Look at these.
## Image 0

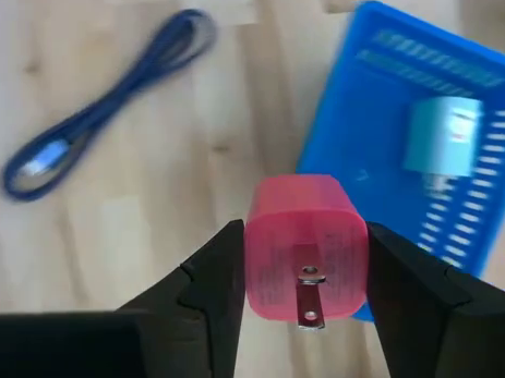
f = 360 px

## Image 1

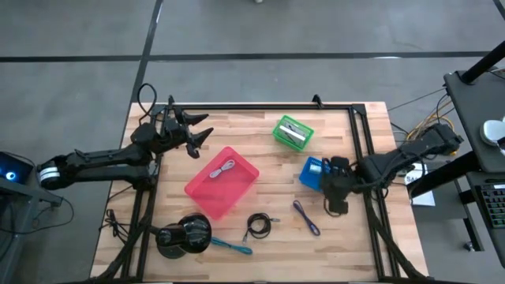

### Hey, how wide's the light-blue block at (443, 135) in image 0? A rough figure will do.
It measures about 4 cm.

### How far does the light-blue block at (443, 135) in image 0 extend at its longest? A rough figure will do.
Roughly 6 cm at its longest.

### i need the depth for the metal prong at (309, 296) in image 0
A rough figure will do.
9 cm.

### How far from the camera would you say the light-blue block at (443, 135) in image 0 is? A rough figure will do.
The camera is 19 cm from the light-blue block at (443, 135) in image 0.

